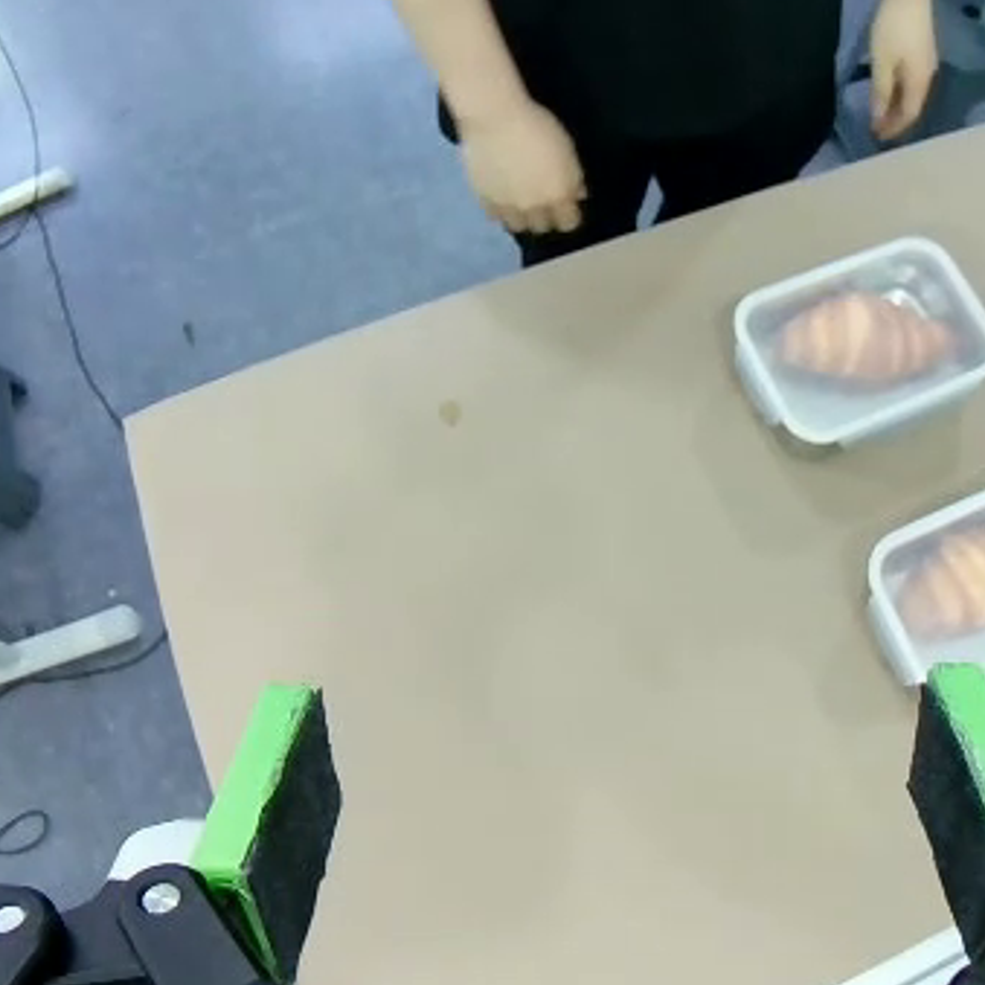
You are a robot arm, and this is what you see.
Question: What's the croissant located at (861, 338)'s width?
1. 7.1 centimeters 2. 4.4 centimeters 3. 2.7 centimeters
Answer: 1

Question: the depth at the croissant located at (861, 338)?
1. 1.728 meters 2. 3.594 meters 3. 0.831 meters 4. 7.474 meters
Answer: 3

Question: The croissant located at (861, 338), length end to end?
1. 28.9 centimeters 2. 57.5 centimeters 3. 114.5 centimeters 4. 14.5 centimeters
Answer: 4

